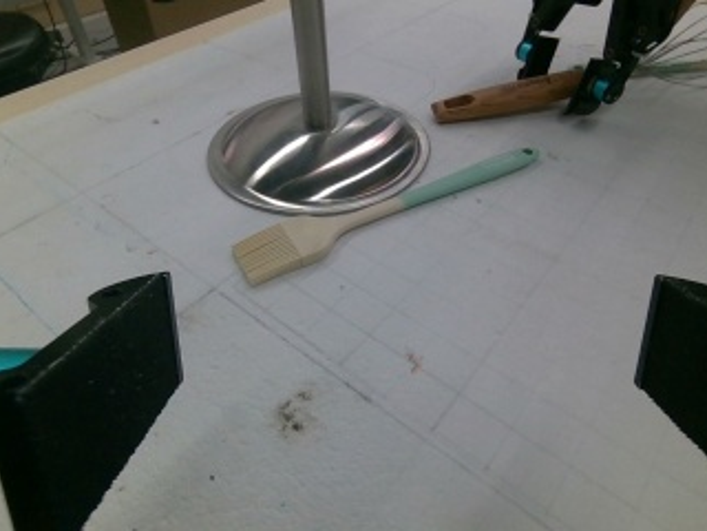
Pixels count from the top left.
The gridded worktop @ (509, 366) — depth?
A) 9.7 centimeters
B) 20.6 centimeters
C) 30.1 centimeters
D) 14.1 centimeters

B

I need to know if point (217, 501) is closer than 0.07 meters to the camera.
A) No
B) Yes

A

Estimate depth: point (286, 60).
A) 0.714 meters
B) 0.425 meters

B

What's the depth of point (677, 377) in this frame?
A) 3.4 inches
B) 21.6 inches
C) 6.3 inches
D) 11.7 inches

A

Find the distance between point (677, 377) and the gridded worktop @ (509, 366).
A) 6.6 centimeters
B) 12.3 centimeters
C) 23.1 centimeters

B

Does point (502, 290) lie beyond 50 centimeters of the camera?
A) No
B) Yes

A

